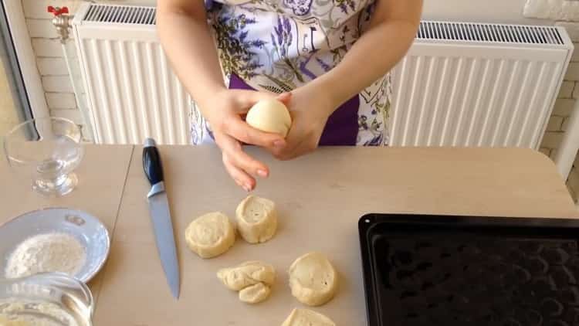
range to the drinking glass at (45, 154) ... 1.58 m
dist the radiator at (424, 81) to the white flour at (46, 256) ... 1.24 m
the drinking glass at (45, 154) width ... 0.12 m
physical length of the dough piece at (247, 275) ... 0.08 m
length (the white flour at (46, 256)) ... 0.11 m
